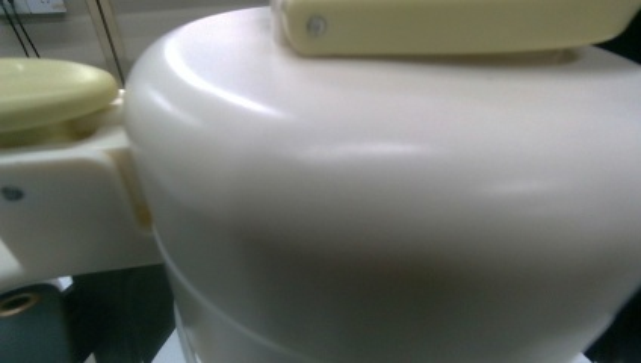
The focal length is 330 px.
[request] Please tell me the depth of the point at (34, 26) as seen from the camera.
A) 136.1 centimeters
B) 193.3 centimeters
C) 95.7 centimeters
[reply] C
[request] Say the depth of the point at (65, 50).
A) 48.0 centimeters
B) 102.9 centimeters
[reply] B
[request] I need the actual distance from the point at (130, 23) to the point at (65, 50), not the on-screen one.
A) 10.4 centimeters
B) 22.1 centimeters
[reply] B
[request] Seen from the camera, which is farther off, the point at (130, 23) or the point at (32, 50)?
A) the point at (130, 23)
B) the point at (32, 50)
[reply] A
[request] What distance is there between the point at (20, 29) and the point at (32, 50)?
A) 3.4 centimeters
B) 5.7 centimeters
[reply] B
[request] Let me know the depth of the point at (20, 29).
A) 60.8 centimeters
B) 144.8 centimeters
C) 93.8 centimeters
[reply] C
